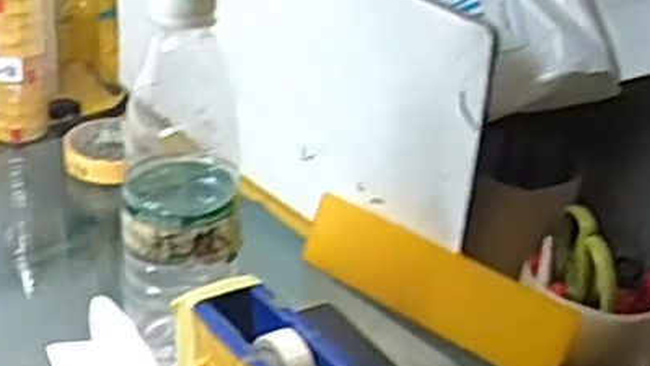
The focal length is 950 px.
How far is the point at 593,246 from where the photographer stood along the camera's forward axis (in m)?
0.601

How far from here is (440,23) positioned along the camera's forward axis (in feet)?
1.870

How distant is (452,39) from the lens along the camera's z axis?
56.7cm

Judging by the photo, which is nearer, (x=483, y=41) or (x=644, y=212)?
(x=483, y=41)

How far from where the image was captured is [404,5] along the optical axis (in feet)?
1.940

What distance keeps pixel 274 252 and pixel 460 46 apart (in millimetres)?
260

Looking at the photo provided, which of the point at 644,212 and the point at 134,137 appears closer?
the point at 134,137

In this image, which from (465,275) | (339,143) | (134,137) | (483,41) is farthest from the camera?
(339,143)

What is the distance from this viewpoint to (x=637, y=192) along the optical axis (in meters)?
0.653

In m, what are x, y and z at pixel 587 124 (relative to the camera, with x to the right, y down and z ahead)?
(0.173, -0.040, 0.667)

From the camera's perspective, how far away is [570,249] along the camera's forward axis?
64.7 cm

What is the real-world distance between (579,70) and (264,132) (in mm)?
258

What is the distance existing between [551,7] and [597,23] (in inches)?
1.11

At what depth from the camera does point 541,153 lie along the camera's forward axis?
2.297ft

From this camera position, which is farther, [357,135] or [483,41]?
[357,135]

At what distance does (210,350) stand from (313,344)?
0.051m

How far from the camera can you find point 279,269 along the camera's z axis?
0.751m

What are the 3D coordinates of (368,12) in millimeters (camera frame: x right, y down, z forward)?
(28, -111, 621)

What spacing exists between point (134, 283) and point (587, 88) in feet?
0.971

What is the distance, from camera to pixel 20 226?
34.15 inches

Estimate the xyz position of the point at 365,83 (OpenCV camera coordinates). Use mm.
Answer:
(26, -67, 644)

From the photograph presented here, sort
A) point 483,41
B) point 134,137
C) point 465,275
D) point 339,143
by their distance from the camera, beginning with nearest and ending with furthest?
point 134,137
point 483,41
point 465,275
point 339,143

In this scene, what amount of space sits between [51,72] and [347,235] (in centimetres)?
38.8
